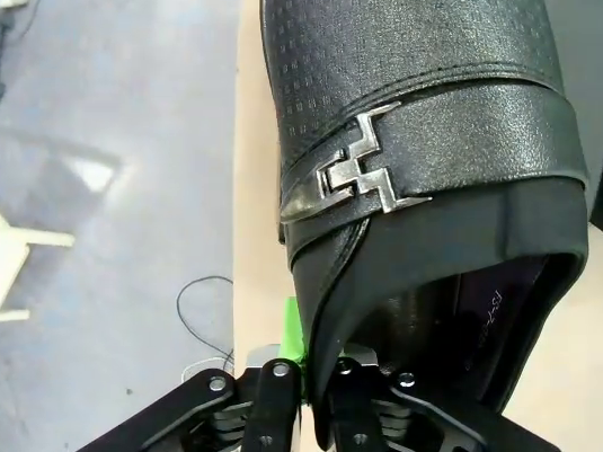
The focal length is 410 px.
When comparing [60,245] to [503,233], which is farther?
[60,245]

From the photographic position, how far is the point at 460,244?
7.9cm

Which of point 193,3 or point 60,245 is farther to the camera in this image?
point 60,245

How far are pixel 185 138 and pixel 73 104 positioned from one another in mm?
396

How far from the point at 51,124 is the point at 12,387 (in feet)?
3.532

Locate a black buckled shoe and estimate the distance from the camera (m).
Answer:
(423, 107), 0.080 m

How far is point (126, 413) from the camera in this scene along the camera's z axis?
128.2 centimetres

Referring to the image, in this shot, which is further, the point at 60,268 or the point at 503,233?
the point at 60,268

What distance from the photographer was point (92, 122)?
3.612ft

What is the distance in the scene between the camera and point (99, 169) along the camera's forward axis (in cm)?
112.7

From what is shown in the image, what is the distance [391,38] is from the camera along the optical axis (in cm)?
8.2

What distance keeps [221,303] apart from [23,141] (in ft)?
2.804

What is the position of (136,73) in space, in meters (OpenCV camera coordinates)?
(-0.487, -0.447, 1.078)

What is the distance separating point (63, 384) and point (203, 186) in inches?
37.28

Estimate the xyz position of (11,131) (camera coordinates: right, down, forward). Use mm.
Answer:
(-974, -310, 1098)

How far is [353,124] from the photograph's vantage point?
0.087m

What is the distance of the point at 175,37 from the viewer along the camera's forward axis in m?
1.060

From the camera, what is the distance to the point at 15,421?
131.2 centimetres
